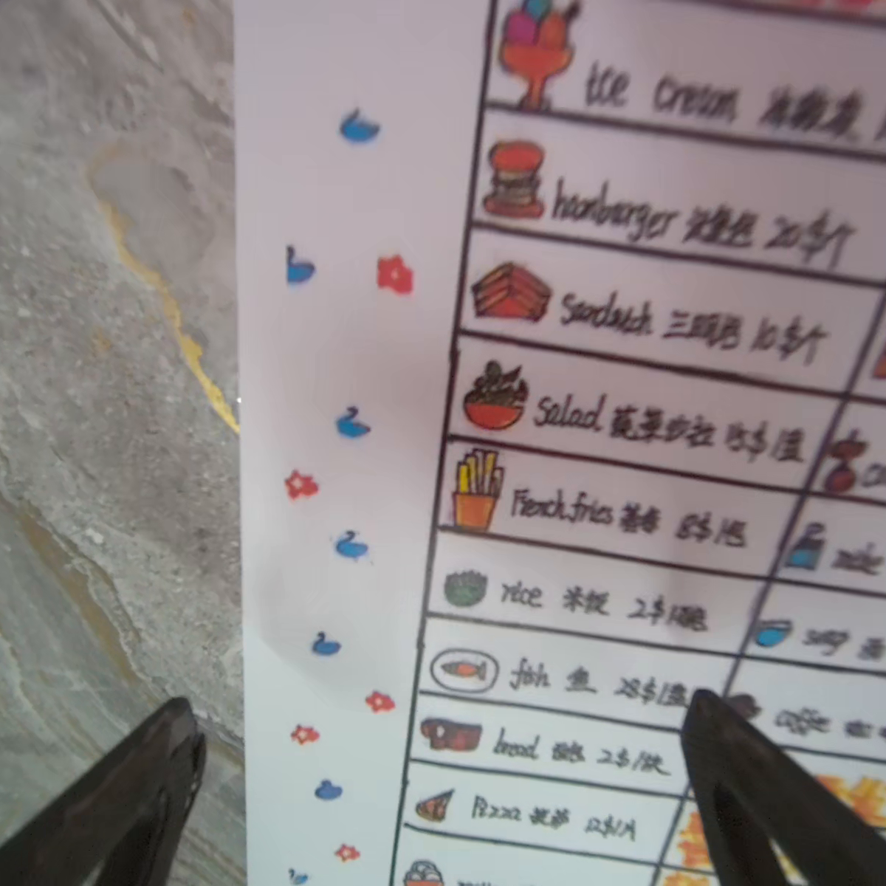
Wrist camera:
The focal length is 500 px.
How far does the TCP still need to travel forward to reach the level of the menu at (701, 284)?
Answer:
About 0.024 m along the axis.
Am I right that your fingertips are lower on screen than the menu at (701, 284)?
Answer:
Yes.
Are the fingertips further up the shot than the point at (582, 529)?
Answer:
No.
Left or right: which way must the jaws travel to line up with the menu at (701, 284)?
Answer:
Right, no doubt.
